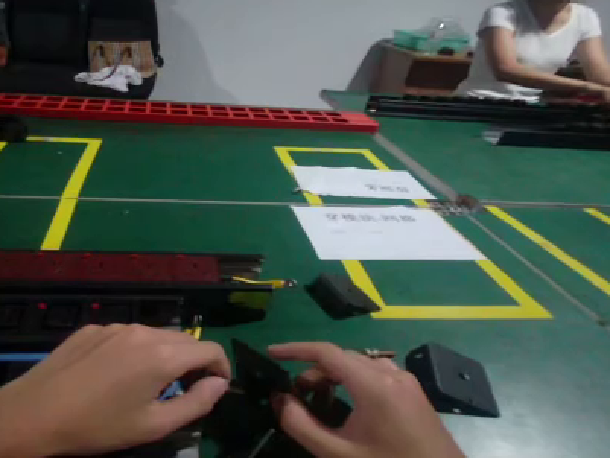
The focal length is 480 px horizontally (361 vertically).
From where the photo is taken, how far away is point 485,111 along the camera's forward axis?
4.106ft

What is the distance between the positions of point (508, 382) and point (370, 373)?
0.20 m

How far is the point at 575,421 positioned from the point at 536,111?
42.21 inches

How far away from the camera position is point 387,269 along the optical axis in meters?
0.58

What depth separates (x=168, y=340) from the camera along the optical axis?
0.29 meters

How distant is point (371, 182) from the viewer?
799mm

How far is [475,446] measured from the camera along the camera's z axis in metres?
0.40

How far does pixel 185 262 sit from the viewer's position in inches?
17.07

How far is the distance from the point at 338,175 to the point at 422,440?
57.9cm

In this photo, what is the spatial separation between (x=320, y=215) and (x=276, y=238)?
10.3cm

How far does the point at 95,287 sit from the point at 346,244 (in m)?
0.32

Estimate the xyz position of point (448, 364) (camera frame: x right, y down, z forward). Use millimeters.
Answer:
(113, 147, 437)

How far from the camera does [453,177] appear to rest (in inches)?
35.98

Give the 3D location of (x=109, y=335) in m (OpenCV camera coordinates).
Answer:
(-0.121, 0.088, 0.283)

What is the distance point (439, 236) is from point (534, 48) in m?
1.34

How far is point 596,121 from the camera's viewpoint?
1.26m

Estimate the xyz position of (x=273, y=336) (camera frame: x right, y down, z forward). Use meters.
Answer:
(-0.031, 0.127, 0.440)

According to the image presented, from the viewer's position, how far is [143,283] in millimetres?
397
